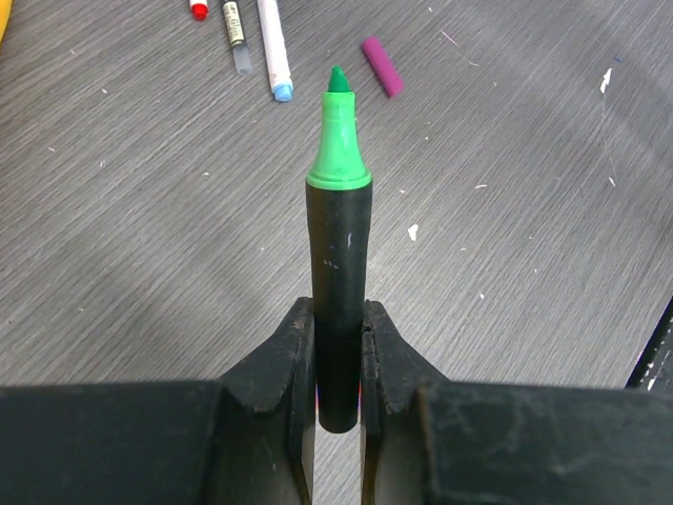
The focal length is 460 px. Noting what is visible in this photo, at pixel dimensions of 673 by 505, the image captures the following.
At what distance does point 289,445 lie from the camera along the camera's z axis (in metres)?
0.072

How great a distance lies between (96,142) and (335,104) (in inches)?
7.51

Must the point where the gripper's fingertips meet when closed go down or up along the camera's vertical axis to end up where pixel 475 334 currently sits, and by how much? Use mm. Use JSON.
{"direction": "down", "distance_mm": 34}

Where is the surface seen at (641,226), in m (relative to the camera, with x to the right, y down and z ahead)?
(0.243, -0.021, 0.355)

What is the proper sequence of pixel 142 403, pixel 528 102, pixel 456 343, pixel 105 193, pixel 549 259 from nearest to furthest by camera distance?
pixel 142 403, pixel 105 193, pixel 456 343, pixel 549 259, pixel 528 102

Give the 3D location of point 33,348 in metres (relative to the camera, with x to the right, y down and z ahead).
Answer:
(-0.146, 0.046, 0.219)

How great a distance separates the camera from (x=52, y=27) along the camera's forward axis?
0.249 meters

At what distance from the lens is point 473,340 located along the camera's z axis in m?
0.291

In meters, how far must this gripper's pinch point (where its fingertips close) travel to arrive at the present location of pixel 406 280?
0.142

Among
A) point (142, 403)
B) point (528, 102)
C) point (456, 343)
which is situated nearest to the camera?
point (142, 403)

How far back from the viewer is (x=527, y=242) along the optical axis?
31.8 centimetres

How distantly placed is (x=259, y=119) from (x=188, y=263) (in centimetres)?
9.7

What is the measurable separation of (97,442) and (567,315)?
33.8 cm

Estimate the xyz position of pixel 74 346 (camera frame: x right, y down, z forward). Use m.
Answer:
(-0.129, 0.046, 0.224)

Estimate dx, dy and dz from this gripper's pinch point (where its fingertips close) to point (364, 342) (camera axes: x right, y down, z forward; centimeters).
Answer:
(0.7, 0.2, -4.3)

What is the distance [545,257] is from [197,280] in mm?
236

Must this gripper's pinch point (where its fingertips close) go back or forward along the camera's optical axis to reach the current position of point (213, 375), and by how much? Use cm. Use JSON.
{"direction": "forward", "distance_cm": 9.1}

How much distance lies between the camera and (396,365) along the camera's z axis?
89 mm

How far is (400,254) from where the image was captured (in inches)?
11.29

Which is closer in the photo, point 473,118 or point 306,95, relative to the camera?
point 306,95

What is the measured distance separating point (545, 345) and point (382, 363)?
258mm

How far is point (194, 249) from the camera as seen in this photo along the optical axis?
25.0cm

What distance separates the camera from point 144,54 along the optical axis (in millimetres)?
262

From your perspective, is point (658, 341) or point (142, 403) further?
point (658, 341)

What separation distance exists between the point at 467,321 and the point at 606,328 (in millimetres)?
117

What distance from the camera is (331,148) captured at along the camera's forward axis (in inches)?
4.21

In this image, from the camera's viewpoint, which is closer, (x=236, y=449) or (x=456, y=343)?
(x=236, y=449)
